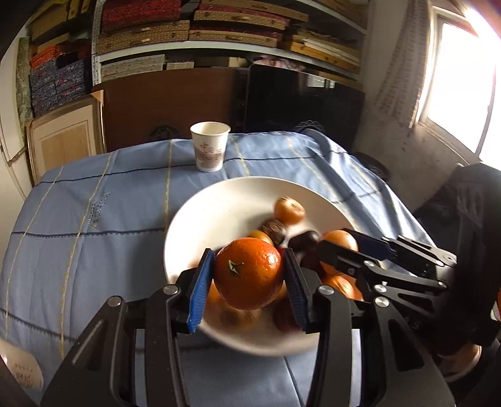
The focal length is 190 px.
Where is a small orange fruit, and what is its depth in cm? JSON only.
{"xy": [247, 266], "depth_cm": 10.0}
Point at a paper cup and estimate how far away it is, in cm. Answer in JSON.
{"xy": [209, 136], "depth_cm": 31.0}
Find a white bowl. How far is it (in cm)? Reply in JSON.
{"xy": [225, 211], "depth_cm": 28.0}
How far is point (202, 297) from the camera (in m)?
0.086
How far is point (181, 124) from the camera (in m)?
1.043
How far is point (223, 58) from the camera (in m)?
0.914
